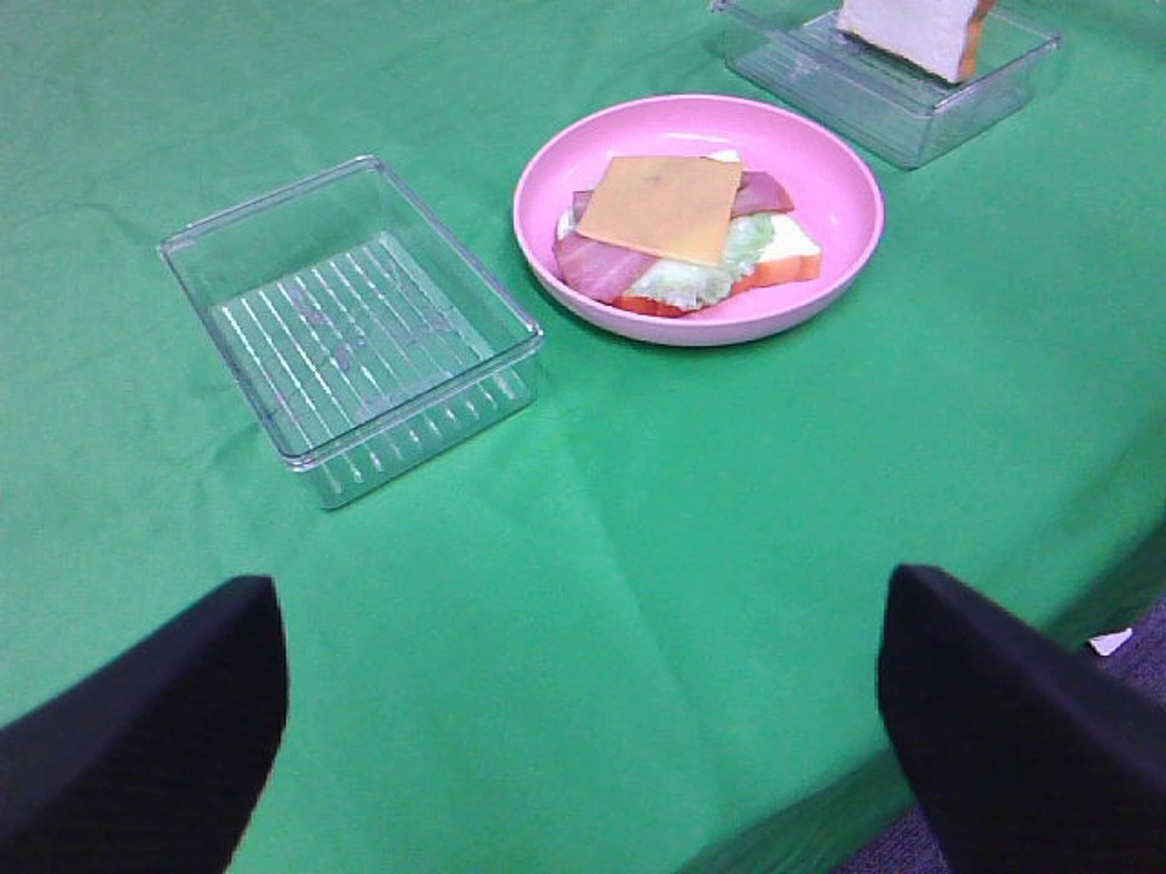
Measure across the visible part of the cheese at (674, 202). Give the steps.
Actual size ≈ 7.9 cm
Opposite edges: (599, 183), (728, 217)
Apparent size = √((728 - 599)² + (217 - 183)²) = 133 px
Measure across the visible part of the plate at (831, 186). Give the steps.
Actual size ≈ 20.7 cm
Opposite edges: (514, 220), (882, 220)
Apparent size = 882 - 514 = 368 px
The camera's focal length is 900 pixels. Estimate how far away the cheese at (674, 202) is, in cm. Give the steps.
Distance = focal length × actual size / apparent size = 900 × 7.9 / 133 = 53.5 cm
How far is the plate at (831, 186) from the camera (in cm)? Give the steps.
Distance = focal length × actual size / apparent size = 900 × 20.7 / 368 = 50.6 cm
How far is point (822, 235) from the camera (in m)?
0.529
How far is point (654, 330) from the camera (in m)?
0.466
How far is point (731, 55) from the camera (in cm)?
66.0
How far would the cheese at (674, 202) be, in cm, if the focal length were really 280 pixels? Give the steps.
Distance = focal length × actual size / apparent size = 280 × 7.9 / 133 = 16.6 cm
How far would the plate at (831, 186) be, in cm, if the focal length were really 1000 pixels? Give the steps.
Distance = focal length × actual size / apparent size = 1000 × 20.7 / 368 = 56.2 cm
